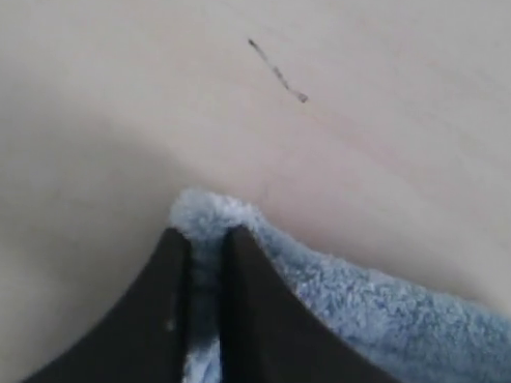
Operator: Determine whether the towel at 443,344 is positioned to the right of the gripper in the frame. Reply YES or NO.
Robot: YES
